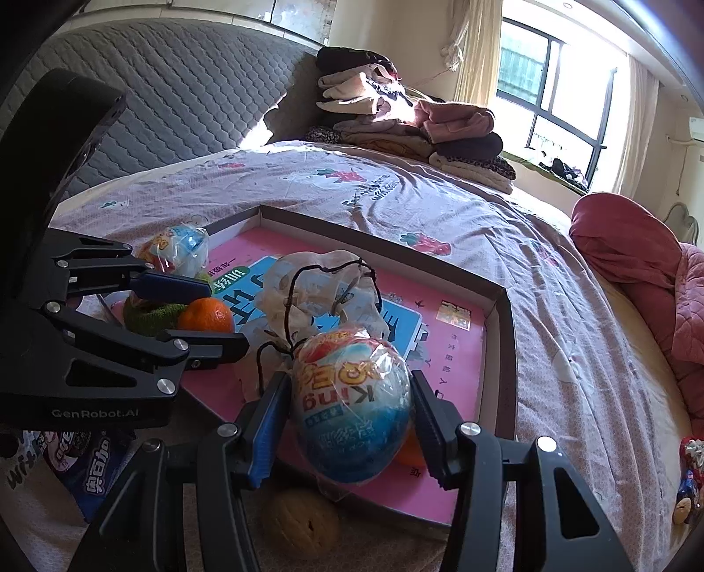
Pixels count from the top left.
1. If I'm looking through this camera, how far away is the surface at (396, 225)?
It's roughly 38.2 centimetres from the lens.
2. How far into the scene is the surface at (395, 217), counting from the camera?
It's 40.5 centimetres away.
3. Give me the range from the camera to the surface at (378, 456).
Close to 8.4 centimetres.
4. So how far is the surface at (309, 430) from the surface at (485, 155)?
The distance is about 119.1 centimetres.
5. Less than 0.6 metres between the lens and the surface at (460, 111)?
No
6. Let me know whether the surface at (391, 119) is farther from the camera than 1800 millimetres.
No
